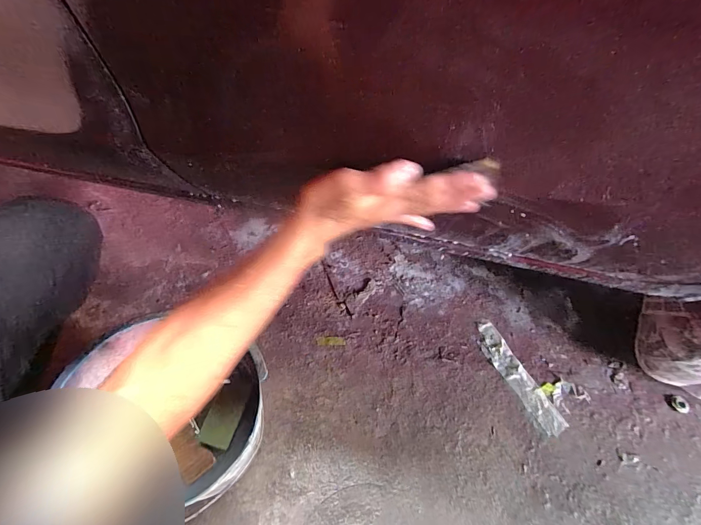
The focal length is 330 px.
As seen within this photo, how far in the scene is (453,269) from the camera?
826 mm

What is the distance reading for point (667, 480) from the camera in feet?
1.910

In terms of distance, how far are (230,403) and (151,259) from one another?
483 millimetres

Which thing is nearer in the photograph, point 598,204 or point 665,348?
point 598,204

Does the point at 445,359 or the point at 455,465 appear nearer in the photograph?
the point at 455,465

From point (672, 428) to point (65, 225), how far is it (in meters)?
1.087

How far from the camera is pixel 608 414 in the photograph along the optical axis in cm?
64.7

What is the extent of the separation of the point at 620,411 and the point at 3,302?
3.316ft

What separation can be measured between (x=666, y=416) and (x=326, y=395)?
2.152ft

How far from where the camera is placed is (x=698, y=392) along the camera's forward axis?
2.041 feet

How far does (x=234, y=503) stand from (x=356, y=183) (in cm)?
57.0

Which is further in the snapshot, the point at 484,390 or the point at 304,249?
the point at 484,390

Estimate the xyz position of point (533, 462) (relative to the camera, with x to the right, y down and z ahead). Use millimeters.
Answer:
(332, 361, 602)

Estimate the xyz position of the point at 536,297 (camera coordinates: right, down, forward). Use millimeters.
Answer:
(437, 83, 782)

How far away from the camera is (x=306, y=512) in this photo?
21.81 inches

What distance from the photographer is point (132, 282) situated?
0.780 m

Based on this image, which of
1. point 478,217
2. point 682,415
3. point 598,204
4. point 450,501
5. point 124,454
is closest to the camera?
point 124,454

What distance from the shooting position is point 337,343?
28.65 inches

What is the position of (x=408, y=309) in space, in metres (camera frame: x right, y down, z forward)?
(0.136, 0.110, 0.775)

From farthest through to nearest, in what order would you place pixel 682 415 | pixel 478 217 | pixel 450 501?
pixel 682 415
pixel 450 501
pixel 478 217

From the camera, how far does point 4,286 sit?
1.346ft

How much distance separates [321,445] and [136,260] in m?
0.616

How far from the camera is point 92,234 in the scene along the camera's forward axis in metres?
0.486
